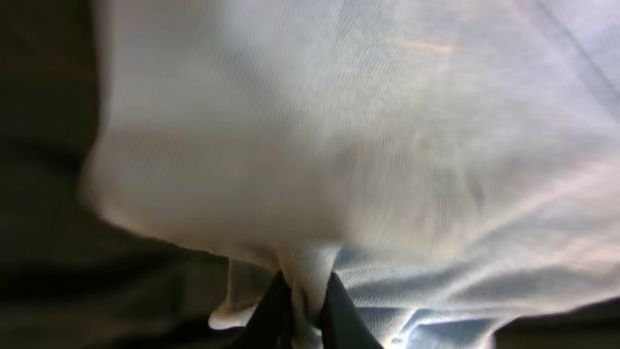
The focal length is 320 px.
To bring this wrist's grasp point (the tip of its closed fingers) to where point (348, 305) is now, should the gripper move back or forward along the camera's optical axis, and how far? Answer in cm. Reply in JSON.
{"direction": "back", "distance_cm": 2.5}

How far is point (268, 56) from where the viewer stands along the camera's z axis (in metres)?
0.103

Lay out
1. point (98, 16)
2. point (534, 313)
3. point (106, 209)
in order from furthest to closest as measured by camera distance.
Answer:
point (534, 313) → point (106, 209) → point (98, 16)

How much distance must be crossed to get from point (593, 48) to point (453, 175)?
0.213ft

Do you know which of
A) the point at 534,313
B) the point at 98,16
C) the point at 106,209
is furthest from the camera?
the point at 534,313

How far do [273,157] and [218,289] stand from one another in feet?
0.204

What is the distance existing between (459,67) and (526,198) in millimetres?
60

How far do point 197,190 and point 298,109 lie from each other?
0.152 feet

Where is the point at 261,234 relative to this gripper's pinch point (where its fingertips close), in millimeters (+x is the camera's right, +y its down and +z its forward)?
(-17, -13, 20)

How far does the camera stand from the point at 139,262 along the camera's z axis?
0.406ft

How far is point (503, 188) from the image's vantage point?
12.4 cm

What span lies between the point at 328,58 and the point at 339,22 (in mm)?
11

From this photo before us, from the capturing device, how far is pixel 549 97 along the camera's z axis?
0.117m

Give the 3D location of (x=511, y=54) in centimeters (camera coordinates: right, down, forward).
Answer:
(7.3, -4.2, 11.1)

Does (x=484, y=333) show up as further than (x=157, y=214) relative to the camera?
Yes

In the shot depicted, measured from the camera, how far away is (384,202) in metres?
0.120

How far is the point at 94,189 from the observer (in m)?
0.112

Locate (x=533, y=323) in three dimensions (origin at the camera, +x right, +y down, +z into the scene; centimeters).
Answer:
(10.3, 6.9, 14.2)

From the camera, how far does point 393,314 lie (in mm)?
129

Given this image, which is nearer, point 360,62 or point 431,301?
point 360,62

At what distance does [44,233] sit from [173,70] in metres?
0.079

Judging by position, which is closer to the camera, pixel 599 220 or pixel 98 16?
pixel 98 16

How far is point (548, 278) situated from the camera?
0.135 meters

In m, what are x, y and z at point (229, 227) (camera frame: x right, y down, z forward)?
(-0.029, 0.020, 0.115)

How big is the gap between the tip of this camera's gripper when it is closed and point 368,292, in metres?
0.040

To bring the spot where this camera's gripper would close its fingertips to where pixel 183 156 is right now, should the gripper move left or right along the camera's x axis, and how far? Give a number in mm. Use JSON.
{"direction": "left", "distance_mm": 43}

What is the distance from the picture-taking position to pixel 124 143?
0.350 feet
